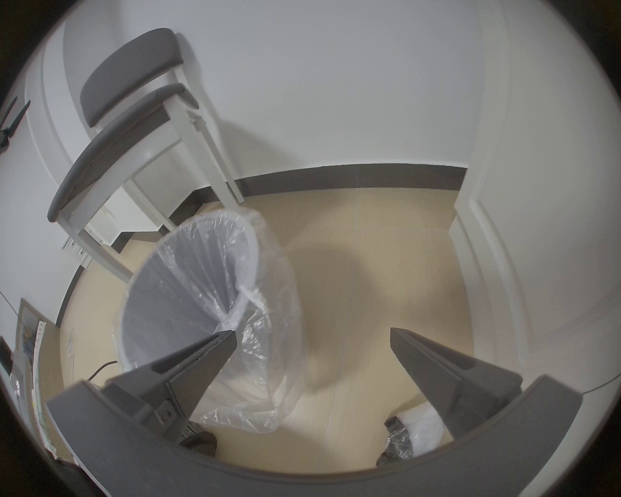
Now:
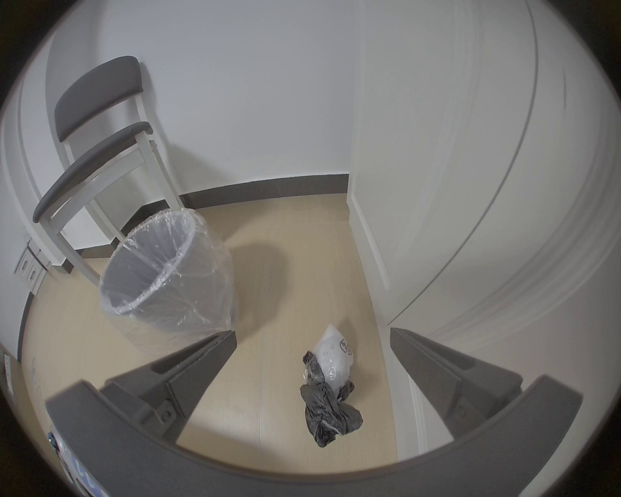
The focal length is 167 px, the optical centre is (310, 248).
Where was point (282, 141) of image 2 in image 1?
[368, 115]
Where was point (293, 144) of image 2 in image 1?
[382, 120]
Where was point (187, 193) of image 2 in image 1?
[243, 177]
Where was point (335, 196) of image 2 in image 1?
[429, 193]
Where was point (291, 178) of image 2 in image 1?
[375, 165]
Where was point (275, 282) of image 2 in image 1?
[356, 310]
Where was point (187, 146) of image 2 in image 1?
[243, 122]
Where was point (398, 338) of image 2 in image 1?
on the gripper
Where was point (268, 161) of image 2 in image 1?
[347, 141]
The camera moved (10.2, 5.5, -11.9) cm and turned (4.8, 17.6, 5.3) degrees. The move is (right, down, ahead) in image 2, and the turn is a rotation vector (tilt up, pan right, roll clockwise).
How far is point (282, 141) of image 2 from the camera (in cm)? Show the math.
Same point in image 1: (368, 115)
Lens distortion: too large to triangulate
Depth by eye ≈ 53.9 cm
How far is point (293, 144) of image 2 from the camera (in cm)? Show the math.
Same point in image 1: (382, 120)
Lens distortion: too large to triangulate
Depth by eye ≈ 54.9 cm
